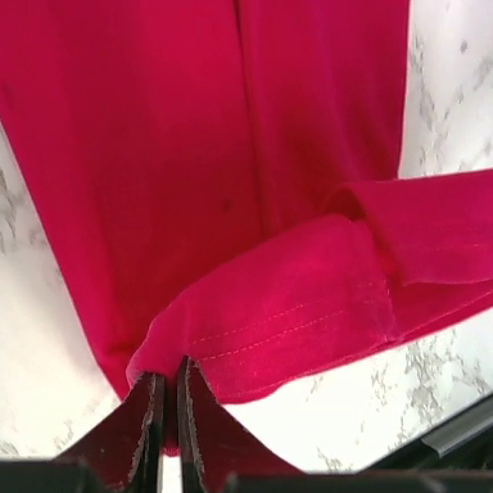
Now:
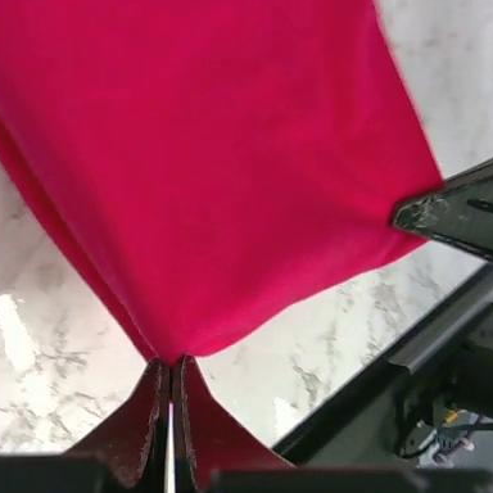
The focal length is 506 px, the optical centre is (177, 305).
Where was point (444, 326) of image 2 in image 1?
[485, 417]
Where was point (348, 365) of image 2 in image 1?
[374, 452]
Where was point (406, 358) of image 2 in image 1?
[437, 442]
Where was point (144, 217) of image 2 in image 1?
hidden
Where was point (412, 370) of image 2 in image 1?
[442, 454]
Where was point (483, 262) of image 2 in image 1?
out of view
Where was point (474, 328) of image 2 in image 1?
out of view
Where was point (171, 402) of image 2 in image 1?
on the gripper
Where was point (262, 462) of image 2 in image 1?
on the gripper
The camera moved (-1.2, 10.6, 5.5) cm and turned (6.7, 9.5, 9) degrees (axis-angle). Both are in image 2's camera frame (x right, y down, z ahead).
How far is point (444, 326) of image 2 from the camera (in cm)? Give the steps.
Same point in image 1: (485, 417)
Lens distortion: small
Corrected for the turn = (485, 417) rotated by (-6.7, -9.5, -9) degrees = (403, 427)
Parallax in y = 427 − 326 = 101 px
Pixels from centre = 427 − 305 = 122 px
Depth = (focal length × move down − pixels from centre × move ahead) / parallax = (506 × 10.6 − 122 × 5.5) / 101 = (5363.6 − 671) / 101 = 4692.6 / 101 = 46.5 cm
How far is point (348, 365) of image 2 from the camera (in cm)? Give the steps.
Same point in image 1: (374, 452)
Lens distortion: small
Corrected for the turn = (374, 452) rotated by (-6.7, -9.5, -9) degrees = (312, 483)
Parallax in y = 483 − 365 = 118 px
Pixels from centre = 483 − 305 = 178 px
Depth = (focal length × move down − pixels from centre × move ahead) / parallax = (506 × 10.6 − 178 × 5.5) / 118 = (5363.6 − 979) / 118 = 4384.6 / 118 = 37.2 cm
